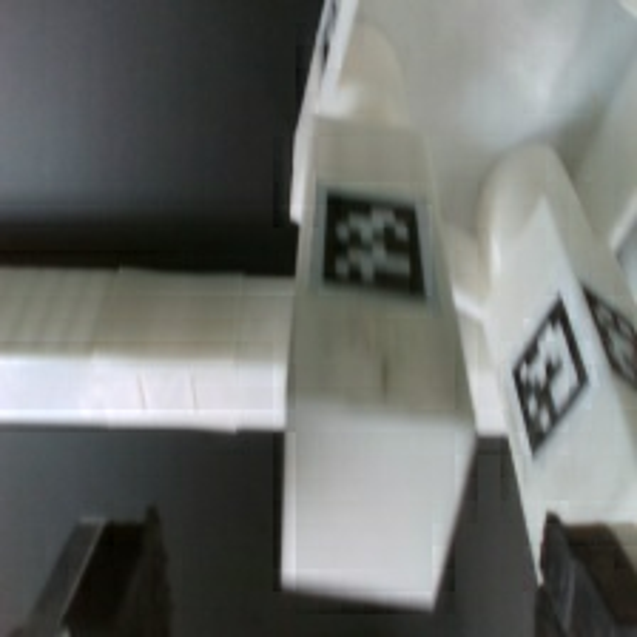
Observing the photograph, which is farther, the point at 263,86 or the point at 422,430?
the point at 263,86

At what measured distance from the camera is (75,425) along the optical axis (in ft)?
0.698

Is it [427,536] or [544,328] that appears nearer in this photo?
[427,536]

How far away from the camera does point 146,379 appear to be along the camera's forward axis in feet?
0.514

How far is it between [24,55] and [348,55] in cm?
10.7

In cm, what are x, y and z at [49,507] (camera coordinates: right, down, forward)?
(-14.3, 5.7, 23.7)

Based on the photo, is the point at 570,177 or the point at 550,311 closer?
the point at 550,311

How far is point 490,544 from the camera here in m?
0.253

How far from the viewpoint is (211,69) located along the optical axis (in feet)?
0.488

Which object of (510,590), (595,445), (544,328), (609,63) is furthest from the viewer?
(510,590)

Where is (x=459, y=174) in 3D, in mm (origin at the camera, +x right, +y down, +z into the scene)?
(49, -28, 161)

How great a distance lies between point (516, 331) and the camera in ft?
0.438

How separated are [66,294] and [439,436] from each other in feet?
0.497

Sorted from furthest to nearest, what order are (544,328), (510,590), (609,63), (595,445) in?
(510,590), (609,63), (544,328), (595,445)

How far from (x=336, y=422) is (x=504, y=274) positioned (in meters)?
0.095

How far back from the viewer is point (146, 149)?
0.159m

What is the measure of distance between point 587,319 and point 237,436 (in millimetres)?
153

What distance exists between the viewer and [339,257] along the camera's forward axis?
85 mm

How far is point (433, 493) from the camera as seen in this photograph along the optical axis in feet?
0.241

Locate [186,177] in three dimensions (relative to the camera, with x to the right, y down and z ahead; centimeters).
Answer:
(-5.0, -2.8, 16.4)

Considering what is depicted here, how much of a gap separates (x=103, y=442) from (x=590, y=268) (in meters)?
0.207

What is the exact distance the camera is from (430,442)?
6.9 centimetres

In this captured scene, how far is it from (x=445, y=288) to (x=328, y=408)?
2.9 cm
